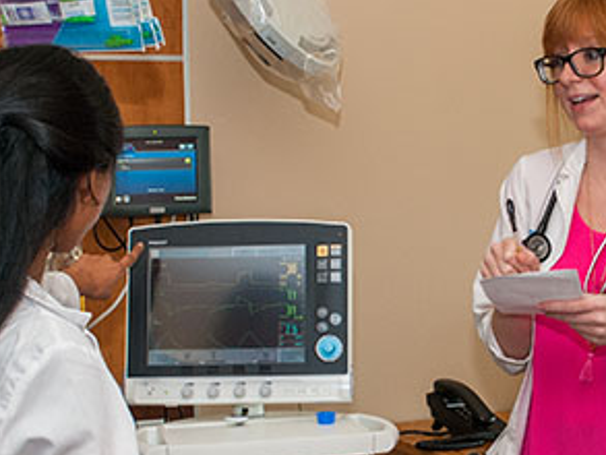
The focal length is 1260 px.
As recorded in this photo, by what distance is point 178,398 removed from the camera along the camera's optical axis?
227 cm

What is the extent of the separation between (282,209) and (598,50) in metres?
1.06

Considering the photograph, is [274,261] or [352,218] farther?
[352,218]

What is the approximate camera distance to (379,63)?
306 centimetres

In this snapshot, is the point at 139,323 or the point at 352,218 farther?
the point at 352,218

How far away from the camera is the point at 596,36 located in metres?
2.12

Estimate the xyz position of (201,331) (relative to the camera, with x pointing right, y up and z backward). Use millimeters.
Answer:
(-177, -187, -2291)

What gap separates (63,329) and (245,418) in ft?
2.86

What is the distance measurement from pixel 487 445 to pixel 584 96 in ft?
3.20

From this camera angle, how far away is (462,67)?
3129mm

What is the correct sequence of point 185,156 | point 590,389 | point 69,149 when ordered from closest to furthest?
1. point 69,149
2. point 590,389
3. point 185,156

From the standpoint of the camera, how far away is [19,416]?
4.70ft

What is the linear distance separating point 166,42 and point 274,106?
285mm

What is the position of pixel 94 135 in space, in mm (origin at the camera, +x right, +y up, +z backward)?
(-239, 106, -1513)

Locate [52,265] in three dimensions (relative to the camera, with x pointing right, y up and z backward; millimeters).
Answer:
(-391, -61, -2065)

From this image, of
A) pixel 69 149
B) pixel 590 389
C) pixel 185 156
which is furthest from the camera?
pixel 185 156

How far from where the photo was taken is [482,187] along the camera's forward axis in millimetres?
3149

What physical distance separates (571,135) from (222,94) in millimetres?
823

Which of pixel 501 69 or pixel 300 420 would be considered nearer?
pixel 300 420

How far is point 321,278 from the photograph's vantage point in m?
2.28

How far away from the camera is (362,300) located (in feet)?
10.0

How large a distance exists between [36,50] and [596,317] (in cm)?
90

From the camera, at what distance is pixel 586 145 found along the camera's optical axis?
7.32 feet
